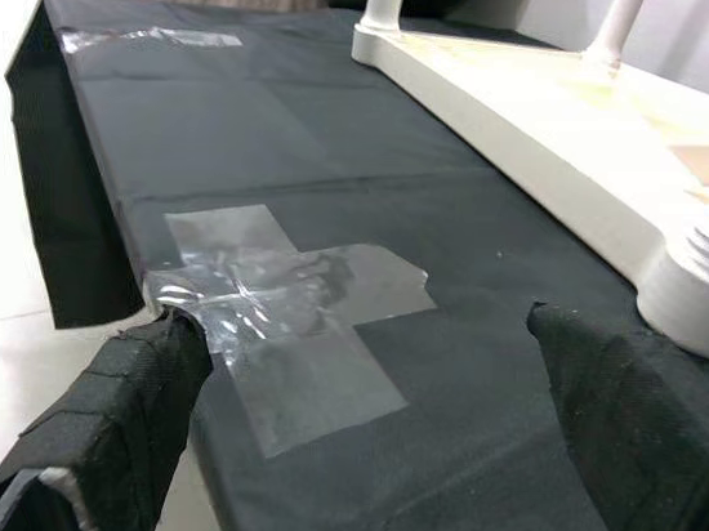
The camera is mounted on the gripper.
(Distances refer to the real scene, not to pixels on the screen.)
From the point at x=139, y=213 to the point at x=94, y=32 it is thirty-five centimetres.
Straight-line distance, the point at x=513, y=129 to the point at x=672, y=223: fourteen centimetres.
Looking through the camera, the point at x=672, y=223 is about twenty-eight centimetres away.
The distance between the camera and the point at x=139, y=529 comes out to seven centimetres.
